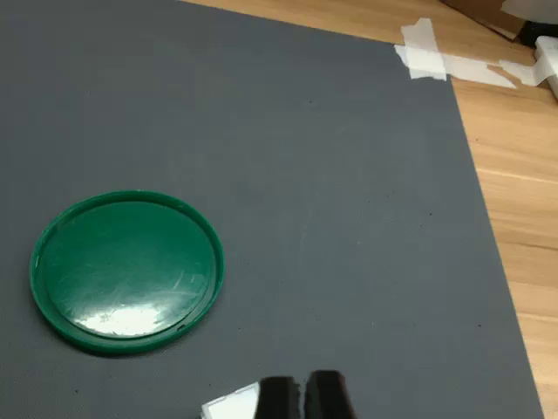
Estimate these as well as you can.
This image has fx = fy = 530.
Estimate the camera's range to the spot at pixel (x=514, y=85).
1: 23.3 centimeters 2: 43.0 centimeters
2
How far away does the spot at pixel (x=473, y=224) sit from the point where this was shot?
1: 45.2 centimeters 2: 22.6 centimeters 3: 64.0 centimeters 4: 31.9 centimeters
4
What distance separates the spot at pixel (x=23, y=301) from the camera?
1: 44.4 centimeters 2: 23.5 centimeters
2
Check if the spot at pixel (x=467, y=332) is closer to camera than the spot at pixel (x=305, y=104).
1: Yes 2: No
1
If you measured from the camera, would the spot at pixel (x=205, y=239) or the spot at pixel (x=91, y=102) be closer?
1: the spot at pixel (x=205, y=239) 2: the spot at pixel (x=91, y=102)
1
